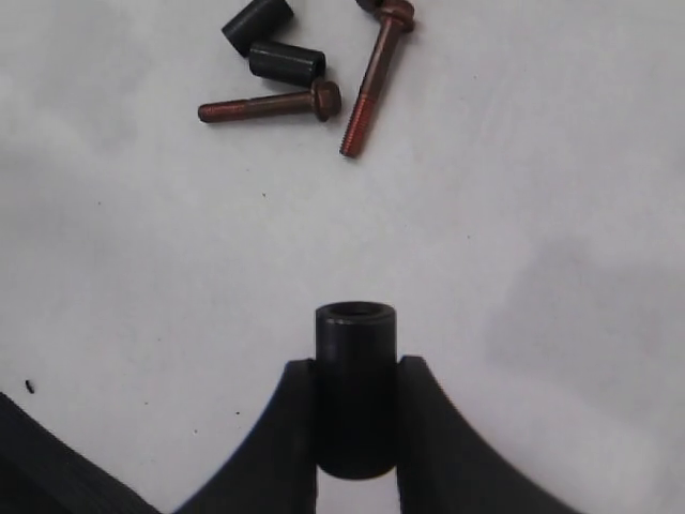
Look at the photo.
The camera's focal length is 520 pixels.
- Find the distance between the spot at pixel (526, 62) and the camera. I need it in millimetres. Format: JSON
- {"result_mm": 254}
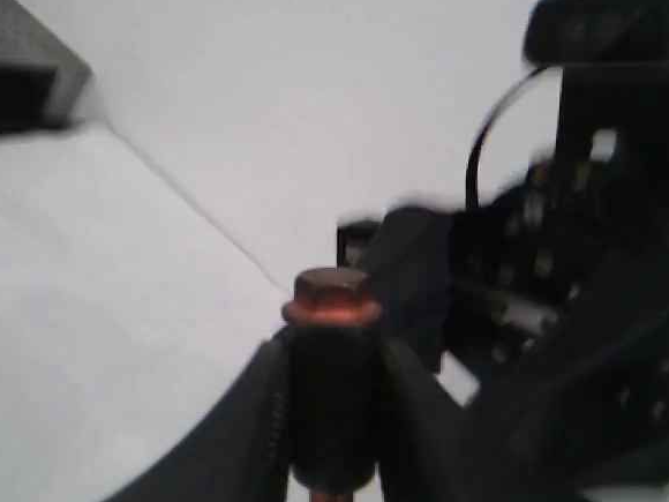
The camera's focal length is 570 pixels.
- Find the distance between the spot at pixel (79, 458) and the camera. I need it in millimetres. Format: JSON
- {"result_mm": 388}
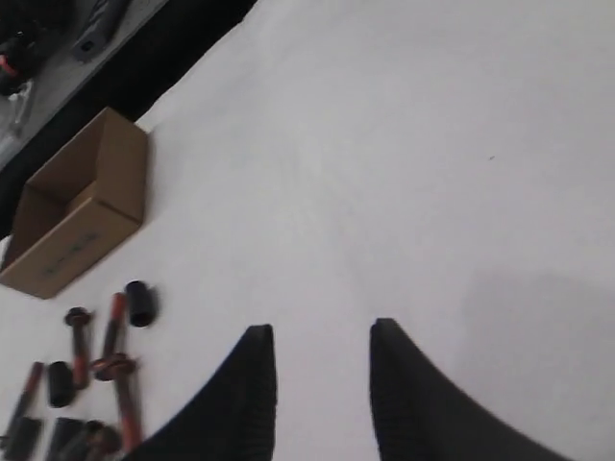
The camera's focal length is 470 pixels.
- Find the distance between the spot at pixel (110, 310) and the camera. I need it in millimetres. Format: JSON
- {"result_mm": 407}
